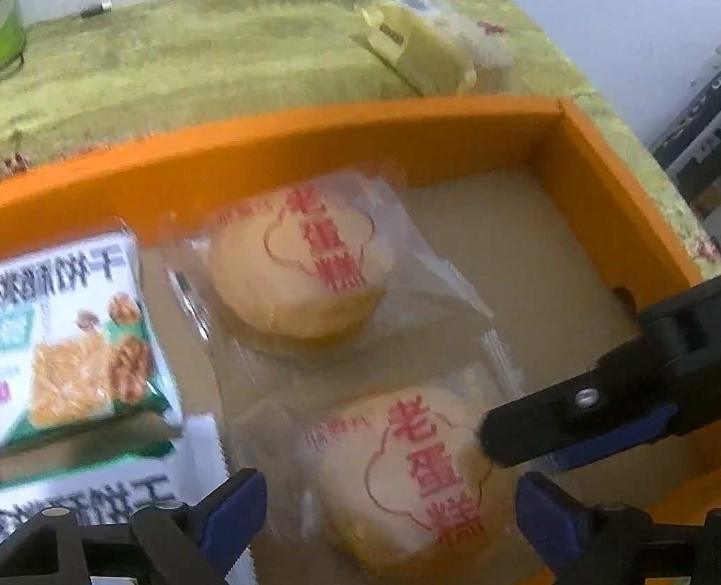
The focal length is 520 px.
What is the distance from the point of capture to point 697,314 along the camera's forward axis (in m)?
0.099

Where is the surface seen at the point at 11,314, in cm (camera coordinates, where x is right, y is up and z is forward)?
(-13.8, -0.4, 17.3)

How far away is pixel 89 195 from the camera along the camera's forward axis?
0.661ft

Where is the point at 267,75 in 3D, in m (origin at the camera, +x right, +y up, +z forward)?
(-0.064, 0.148, 0.329)

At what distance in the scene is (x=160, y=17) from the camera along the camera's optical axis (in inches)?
13.98

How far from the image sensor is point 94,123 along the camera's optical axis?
283 millimetres

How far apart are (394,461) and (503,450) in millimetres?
37

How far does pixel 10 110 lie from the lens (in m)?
0.281

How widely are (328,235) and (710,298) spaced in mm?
143

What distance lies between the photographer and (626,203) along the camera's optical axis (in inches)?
10.08

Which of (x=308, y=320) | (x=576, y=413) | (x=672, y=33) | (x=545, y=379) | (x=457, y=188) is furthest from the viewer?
(x=672, y=33)

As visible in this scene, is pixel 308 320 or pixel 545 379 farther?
pixel 545 379

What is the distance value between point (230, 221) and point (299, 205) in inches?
1.14

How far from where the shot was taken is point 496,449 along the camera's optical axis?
0.144 metres

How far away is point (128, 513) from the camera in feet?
0.491

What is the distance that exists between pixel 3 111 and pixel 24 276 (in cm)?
18.9

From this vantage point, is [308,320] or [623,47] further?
[623,47]

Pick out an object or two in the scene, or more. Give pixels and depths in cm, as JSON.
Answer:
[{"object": "orange cardboard tray", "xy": [611, 157], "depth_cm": 26.8}]
